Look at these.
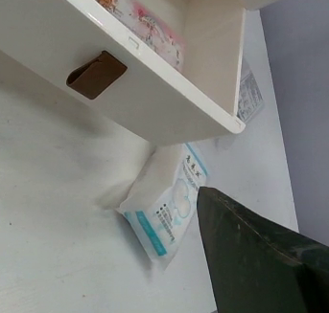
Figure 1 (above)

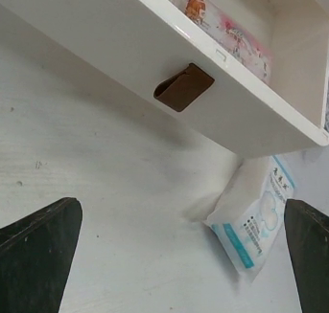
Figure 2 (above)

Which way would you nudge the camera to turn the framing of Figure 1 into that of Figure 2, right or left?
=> left
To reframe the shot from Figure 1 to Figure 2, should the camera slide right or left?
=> left
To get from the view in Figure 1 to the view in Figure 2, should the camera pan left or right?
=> left
